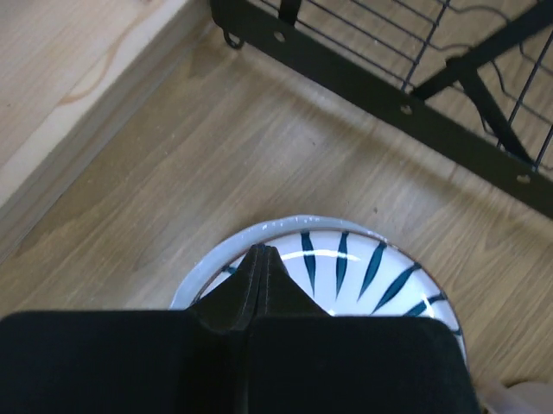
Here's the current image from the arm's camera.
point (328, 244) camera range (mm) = 231
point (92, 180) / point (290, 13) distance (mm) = 187
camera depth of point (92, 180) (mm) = 259
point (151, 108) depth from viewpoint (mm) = 263
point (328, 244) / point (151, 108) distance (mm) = 172
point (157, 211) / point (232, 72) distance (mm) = 125
